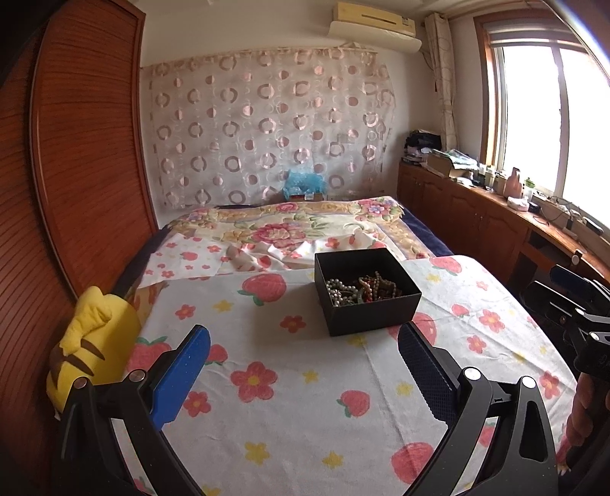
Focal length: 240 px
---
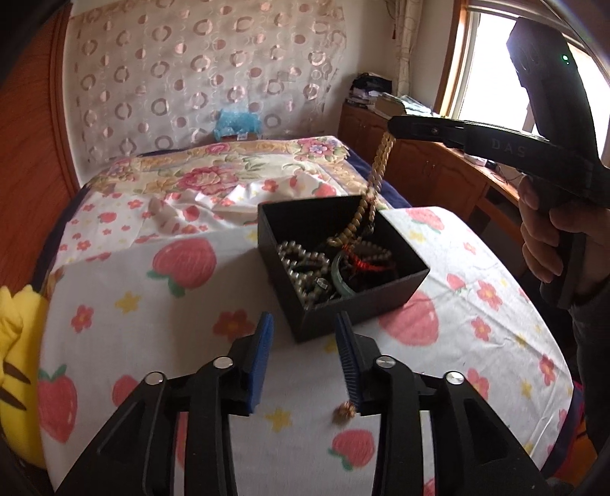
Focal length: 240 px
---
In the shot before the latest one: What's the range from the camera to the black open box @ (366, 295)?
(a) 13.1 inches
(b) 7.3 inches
(a)
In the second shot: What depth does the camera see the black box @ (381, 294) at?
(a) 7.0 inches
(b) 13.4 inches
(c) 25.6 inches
(a)
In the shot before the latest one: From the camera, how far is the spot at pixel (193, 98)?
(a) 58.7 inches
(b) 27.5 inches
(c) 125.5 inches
(a)
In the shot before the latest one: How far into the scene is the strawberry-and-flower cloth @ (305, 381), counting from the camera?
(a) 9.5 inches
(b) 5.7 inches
(a)
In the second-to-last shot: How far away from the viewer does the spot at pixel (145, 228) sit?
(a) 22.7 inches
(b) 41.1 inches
(b)
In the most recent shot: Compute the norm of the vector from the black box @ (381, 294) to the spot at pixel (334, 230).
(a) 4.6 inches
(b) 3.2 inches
(a)
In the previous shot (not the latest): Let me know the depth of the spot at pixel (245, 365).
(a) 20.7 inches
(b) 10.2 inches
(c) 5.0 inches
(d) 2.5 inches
(b)
